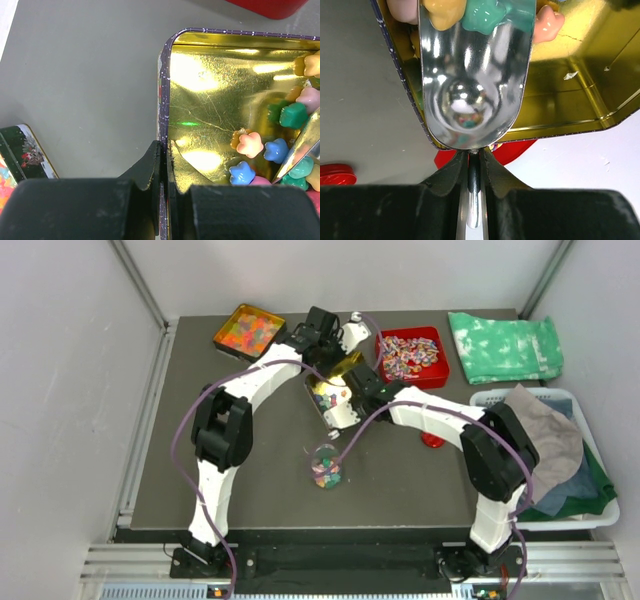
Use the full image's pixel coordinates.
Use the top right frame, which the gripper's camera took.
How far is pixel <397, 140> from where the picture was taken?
around 23.5 cm
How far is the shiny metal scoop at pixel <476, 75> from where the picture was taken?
around 10.9 cm
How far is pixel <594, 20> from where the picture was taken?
around 16.2 cm
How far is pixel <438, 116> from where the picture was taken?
around 11.0 cm
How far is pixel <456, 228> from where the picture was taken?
around 6.8 cm
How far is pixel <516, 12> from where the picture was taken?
around 9.8 cm
